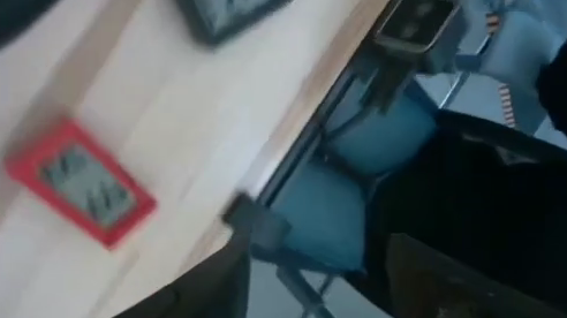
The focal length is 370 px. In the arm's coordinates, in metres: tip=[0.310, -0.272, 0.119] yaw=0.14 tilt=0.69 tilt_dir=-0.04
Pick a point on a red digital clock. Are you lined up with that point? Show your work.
Red digital clock: at (83, 182)
Spot straight below the gripper: (155, 136)
Offset right in the image ~ -0.041 m
Offset up in the image ~ -0.011 m
Image right, in the arm's axes = (cos(yaw), sin(yaw)) = (cos(0.14), sin(0.14)) = (0.990, 0.140)
Image up, in the arm's axes = (-sin(yaw), cos(yaw)) = (-0.140, 0.990)
Move = offset right * image right + offset up * image up = -0.041 * (0.990, 0.140) + (-0.011) * (-0.140, 0.990) = (-0.039, -0.017) m
Goal = tip + move = (0.310, -0.272) + (-0.039, -0.017) = (0.271, -0.289) m
Length of the move = sqrt((-0.039)**2 + (-0.017)**2) = 0.043 m
Lined up (within 0.02 m)? 0.043 >= 0.02, so no
